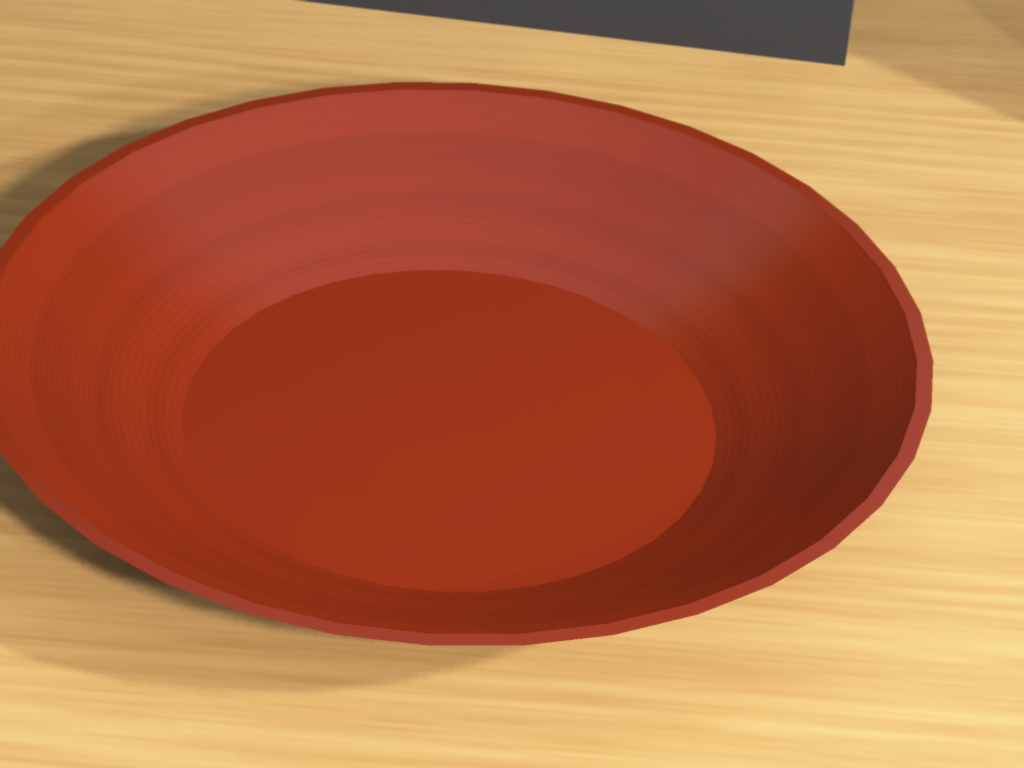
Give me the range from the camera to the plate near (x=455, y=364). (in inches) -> 26.2
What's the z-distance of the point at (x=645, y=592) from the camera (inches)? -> 23.6
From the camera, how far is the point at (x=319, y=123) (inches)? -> 27.6
